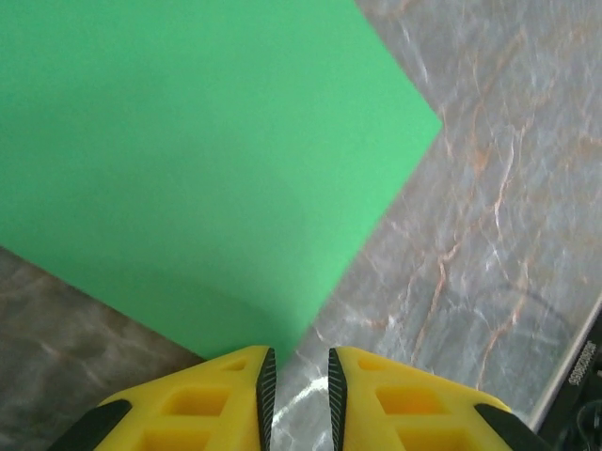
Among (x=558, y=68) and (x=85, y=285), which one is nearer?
(x=85, y=285)

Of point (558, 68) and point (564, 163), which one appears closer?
point (558, 68)

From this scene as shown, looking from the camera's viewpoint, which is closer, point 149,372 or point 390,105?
point 149,372

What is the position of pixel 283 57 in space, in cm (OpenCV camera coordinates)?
(-0.3, -4.1, 9.0)

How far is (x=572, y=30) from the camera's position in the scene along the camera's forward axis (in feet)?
0.670

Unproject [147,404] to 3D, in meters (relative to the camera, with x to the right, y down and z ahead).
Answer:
(-0.025, 0.030, 0.063)

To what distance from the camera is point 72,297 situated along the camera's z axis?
6.7 centimetres

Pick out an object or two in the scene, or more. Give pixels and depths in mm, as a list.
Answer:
- paper (188, 160): 77 mm

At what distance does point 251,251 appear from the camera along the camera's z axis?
3.50 inches

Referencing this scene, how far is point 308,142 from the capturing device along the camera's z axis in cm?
9.6

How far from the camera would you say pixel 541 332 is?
0.721 ft

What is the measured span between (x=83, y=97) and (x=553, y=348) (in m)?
0.285

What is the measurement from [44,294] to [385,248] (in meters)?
0.093

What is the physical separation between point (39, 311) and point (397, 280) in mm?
101

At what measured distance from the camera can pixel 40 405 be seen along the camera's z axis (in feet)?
0.214

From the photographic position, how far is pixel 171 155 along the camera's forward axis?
0.247 ft

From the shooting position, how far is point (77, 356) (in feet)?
0.224
